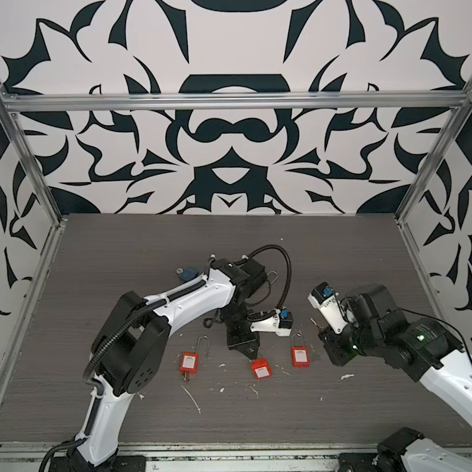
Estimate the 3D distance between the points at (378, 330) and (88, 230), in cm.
96.5
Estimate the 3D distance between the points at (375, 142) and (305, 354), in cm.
65.6
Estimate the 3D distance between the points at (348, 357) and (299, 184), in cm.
67.3
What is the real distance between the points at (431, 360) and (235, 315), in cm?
36.8
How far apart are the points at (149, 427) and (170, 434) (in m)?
0.051
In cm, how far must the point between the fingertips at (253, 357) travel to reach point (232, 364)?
8.1
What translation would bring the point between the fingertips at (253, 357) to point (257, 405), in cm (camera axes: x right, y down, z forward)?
0.8, 11.0, -0.5
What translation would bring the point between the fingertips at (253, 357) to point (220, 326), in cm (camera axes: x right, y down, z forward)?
-7.9, -8.5, -6.5
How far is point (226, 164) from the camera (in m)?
1.136
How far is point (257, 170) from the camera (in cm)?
116.3
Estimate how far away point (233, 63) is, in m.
0.910
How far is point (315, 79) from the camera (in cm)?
94.1
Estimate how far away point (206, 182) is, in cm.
118.3
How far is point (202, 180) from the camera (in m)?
1.186
